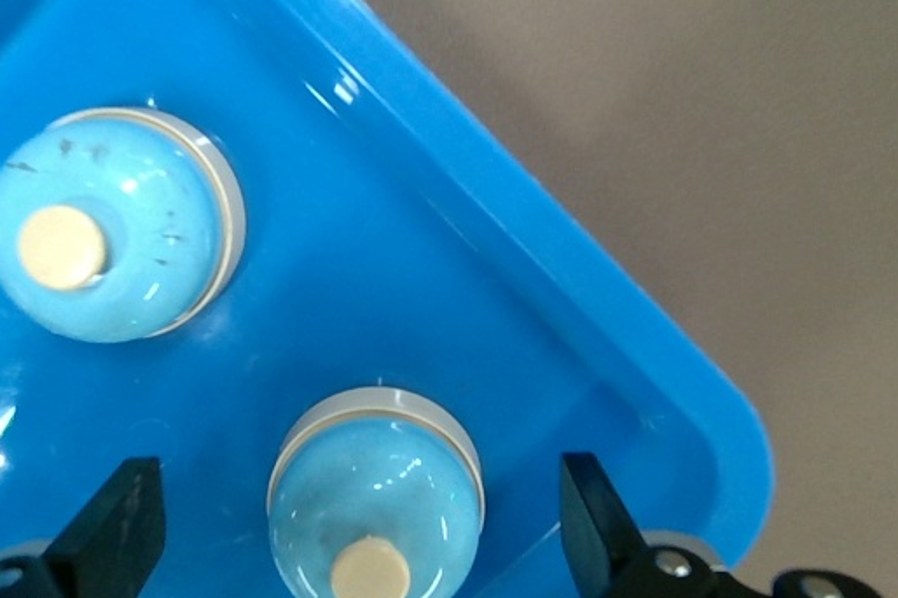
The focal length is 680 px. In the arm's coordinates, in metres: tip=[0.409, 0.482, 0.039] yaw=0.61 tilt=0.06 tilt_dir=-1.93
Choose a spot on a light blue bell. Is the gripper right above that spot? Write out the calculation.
Light blue bell: pixel (376, 504)
Going straight down, the gripper lands at: (367, 437)
Error right in the picture ≈ 0.002 m
Error up in the picture ≈ -0.014 m
Picture right, in the arm's axes = (cos(yaw), sin(yaw)) = (cos(0.61), sin(0.61)) = (0.820, 0.573)
Picture up, in the arm's axes = (-sin(yaw), cos(yaw)) = (-0.573, 0.820)
Move = error right · picture right + error up · picture up = 0.002 · (0.820, 0.573) + (-0.014) · (-0.573, 0.820) = (0.010, -0.010) m
Goal = tip + move = (0.409, 0.482) + (0.010, -0.010) = (0.419, 0.472) m
Length of the move = √(0.010² + (-0.010)²) = 0.014 m
Lined up (within 0.02 m)? 0.014 < 0.02, so yes
